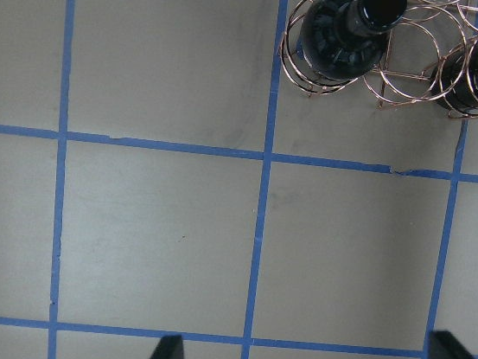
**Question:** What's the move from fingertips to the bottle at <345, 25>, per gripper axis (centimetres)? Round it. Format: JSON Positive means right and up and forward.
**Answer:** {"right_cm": 4, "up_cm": 16, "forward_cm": 13}

